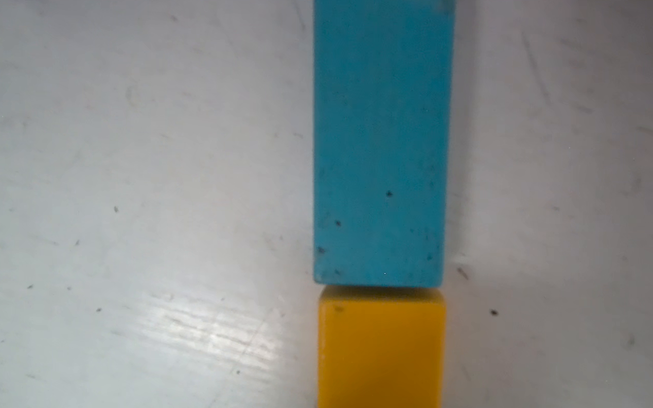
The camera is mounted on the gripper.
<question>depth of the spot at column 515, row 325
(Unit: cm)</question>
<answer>Depth: 8.6 cm.</answer>
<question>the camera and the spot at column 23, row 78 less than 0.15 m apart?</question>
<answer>yep</answer>
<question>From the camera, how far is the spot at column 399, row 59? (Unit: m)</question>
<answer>Estimated at 0.075 m.</answer>
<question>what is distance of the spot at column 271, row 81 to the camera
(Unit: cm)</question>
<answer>I'd say 9.0 cm.</answer>
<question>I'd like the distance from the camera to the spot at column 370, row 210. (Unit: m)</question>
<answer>Close to 0.075 m.</answer>
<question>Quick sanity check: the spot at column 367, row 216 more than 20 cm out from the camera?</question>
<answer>nope</answer>
